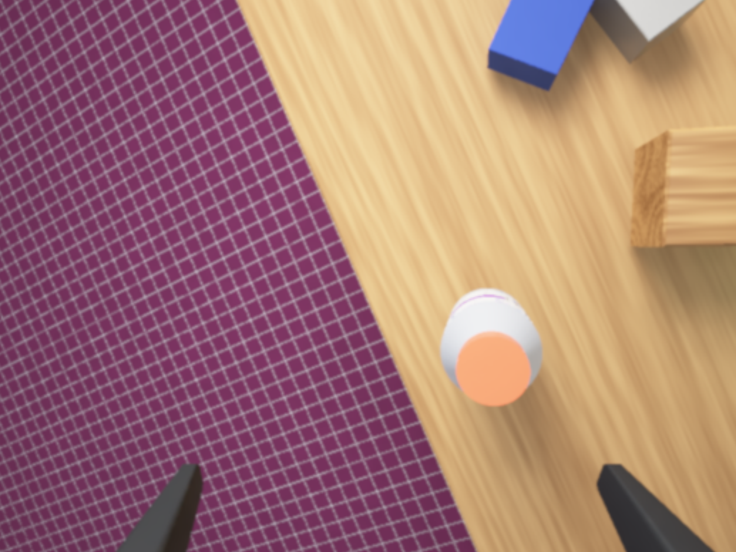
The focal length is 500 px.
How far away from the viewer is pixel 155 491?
4.444 ft

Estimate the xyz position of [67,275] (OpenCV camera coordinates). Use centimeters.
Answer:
(-83.5, -0.1, 136.7)

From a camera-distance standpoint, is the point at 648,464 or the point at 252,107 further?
the point at 252,107

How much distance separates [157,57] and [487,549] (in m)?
1.329

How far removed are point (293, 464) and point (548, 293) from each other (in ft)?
3.587

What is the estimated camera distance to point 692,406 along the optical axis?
310 mm

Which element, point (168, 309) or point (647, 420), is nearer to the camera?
point (647, 420)

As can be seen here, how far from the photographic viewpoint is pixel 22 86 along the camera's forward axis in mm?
1356

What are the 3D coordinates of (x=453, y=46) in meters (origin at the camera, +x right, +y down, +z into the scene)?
(0.053, -0.144, 0.326)

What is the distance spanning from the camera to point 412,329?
343 millimetres

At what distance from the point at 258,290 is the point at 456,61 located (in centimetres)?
99.7

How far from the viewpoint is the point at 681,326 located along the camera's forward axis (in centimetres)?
30.9

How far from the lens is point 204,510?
4.350 ft

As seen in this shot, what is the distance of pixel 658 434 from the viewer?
12.41 inches

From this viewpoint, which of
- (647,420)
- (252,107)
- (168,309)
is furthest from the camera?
(168,309)

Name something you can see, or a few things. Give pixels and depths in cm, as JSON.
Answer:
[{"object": "bottle", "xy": [490, 352], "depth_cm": 21.3}, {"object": "block", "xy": [719, 187], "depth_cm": 25.1}]

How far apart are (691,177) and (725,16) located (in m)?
0.113

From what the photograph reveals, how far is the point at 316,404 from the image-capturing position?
48.74 inches
